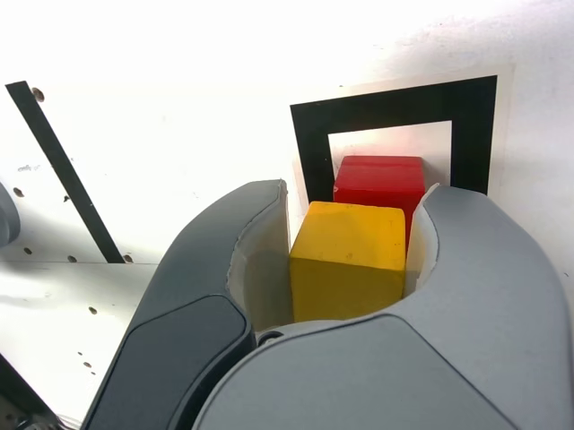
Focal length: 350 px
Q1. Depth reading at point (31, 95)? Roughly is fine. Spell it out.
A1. nine inches

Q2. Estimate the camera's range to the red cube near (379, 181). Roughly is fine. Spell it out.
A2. six inches

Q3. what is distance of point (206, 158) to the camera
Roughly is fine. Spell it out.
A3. nine inches

